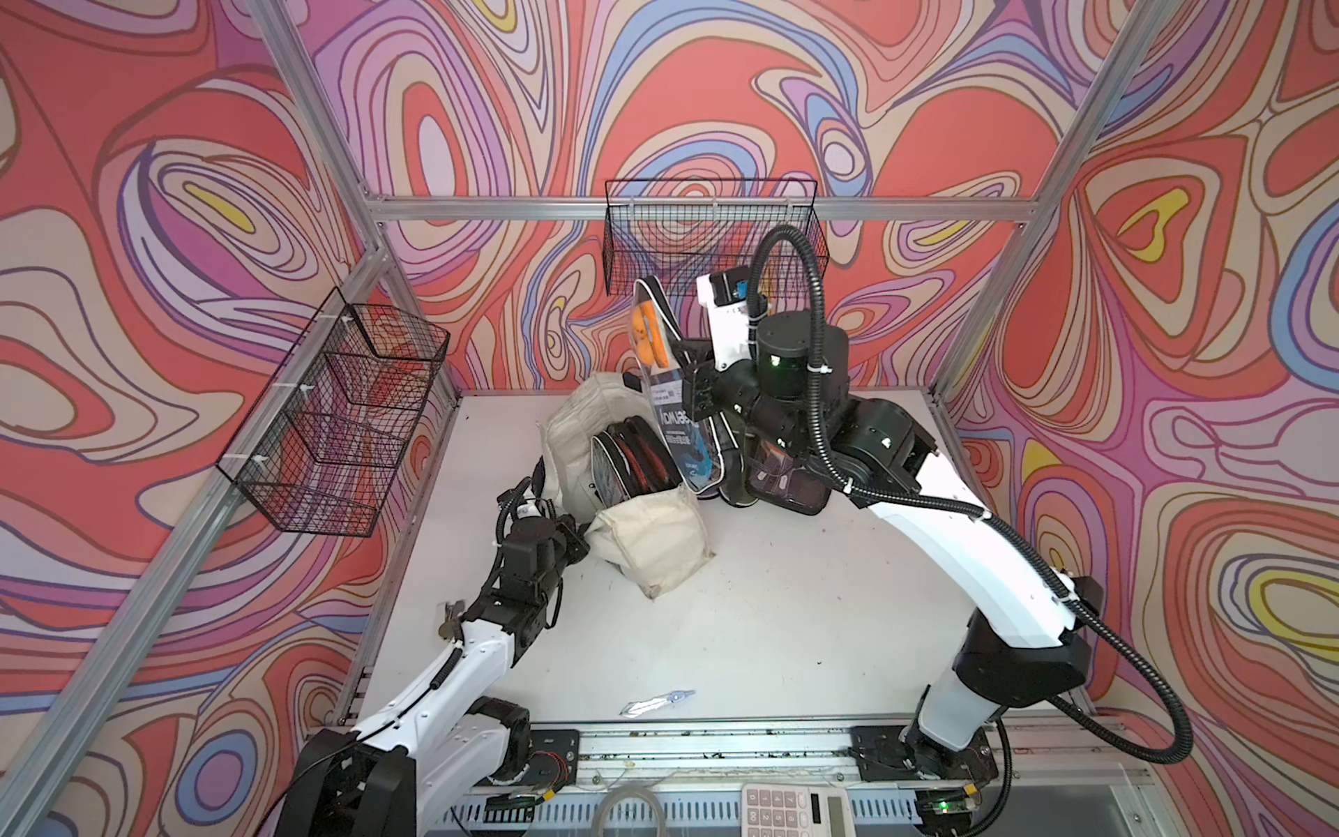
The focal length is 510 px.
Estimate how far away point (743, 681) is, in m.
0.82
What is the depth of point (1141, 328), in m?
0.73
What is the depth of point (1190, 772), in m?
0.68
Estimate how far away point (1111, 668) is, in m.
0.79
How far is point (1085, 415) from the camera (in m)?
0.82
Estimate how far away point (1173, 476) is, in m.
0.68
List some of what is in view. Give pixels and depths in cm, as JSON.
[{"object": "small foil wrapper", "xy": [637, 707], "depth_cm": 79.2}, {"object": "aluminium rail front", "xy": [837, 746], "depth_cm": 77.7}]
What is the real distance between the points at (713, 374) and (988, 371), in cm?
86.6
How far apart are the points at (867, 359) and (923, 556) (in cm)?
84.5
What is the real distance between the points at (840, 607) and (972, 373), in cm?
63.3
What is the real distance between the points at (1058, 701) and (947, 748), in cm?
20.9
